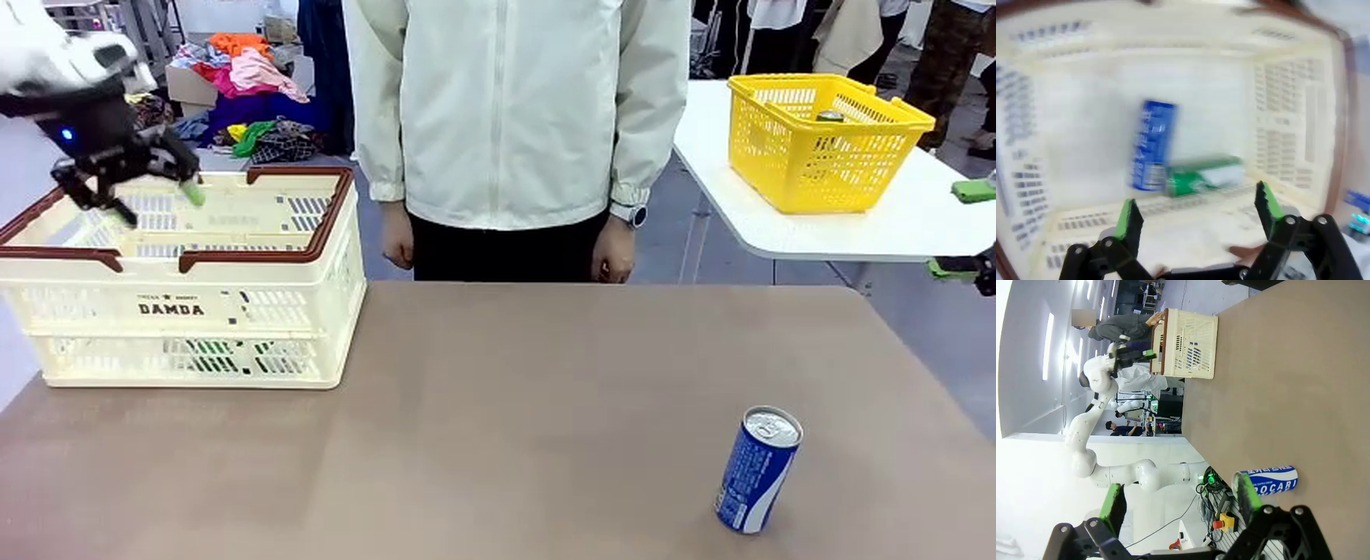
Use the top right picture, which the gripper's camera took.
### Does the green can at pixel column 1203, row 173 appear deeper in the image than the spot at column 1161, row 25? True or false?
true

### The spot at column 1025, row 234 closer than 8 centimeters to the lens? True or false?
false

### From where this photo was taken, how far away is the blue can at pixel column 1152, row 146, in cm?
28.9 centimeters

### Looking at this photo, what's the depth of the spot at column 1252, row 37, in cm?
23.0 centimeters

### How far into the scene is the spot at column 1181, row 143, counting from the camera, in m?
0.357 meters

